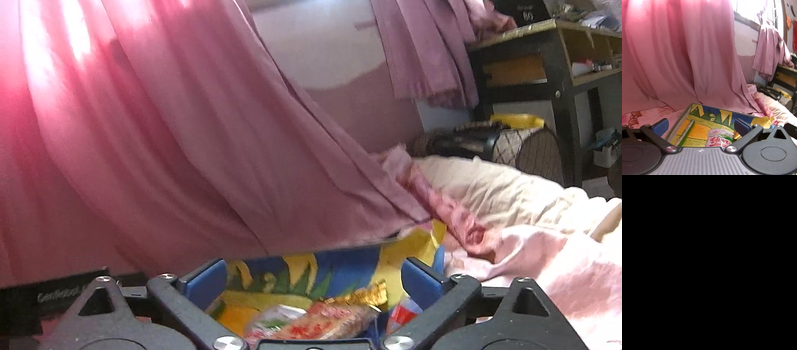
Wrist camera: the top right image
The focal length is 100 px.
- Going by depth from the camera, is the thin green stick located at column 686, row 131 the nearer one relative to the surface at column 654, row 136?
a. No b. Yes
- a
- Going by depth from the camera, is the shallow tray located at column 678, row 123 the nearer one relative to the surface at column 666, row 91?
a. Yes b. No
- a
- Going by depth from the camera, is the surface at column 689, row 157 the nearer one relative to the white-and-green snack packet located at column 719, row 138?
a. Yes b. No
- a
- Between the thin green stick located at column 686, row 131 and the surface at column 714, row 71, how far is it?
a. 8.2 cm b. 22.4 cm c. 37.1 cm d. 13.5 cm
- c
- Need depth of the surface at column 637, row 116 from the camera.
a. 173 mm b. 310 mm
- b
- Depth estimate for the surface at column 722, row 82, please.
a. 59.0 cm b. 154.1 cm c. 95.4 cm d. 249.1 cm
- a
